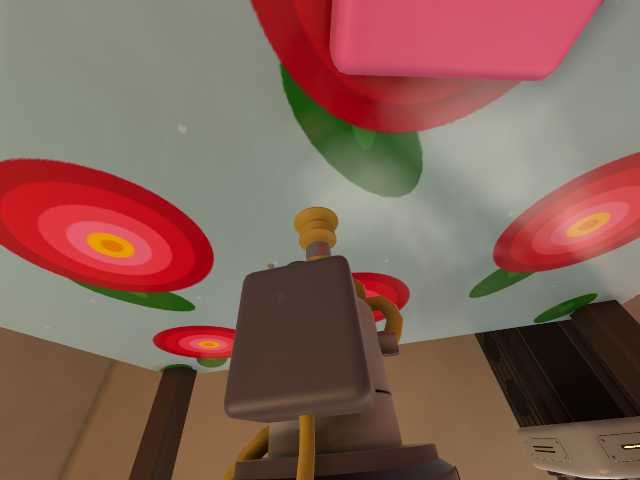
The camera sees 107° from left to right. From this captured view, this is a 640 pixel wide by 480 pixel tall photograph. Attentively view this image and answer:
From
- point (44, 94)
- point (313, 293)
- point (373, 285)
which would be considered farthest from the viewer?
point (373, 285)

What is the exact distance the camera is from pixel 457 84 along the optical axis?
14.1 centimetres

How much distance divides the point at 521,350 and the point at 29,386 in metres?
2.244

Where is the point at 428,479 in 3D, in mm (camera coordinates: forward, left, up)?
(49, -22, -49)

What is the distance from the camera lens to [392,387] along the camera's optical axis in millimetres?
1164

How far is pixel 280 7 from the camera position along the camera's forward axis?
0.111 metres

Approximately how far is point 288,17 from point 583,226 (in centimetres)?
33.5

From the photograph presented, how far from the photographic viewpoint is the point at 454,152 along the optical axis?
17.5 centimetres

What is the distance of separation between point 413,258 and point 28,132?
32.3cm

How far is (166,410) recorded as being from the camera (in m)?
0.476

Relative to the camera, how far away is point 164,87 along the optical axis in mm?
132

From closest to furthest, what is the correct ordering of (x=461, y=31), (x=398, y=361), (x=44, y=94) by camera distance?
(x=461, y=31)
(x=44, y=94)
(x=398, y=361)

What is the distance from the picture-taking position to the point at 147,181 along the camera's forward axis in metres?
0.175

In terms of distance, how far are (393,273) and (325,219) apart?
0.197 m

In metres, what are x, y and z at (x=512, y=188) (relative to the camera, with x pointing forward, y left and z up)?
(0.205, -0.165, 0.044)

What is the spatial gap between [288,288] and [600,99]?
0.763 ft

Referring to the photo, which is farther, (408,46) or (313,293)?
(408,46)

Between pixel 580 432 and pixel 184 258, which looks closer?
pixel 184 258

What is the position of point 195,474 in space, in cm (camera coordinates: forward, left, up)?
(113.9, 59.3, -111.7)

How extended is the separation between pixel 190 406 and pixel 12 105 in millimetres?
1662

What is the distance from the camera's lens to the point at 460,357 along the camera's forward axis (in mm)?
1173

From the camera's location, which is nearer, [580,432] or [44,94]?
[44,94]

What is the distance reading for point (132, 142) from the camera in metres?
0.153
